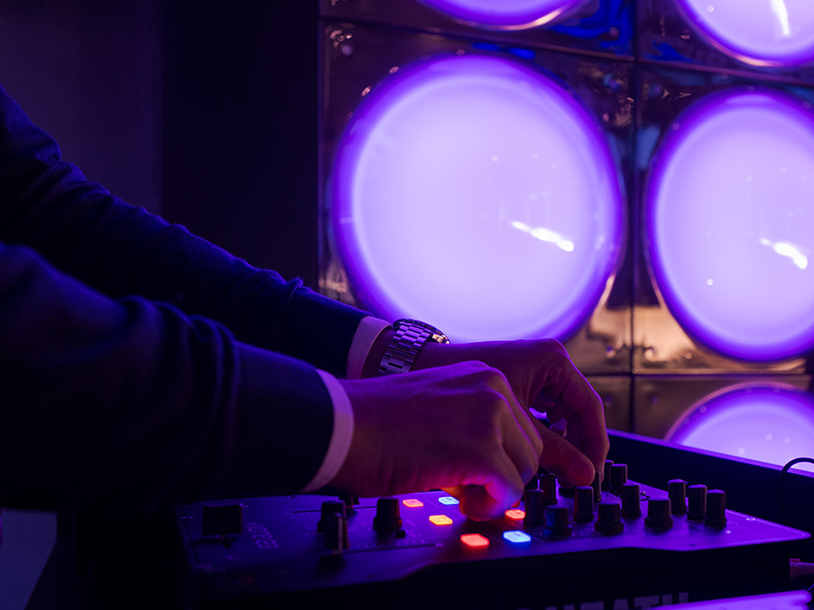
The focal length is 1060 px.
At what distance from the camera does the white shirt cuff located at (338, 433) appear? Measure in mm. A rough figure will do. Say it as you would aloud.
Five hundred eighty-two millimetres.
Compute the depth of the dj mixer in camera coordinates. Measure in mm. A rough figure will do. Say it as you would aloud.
Five hundred ninety millimetres.
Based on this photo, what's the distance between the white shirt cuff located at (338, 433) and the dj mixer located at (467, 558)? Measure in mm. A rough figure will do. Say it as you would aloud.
Ninety-nine millimetres.
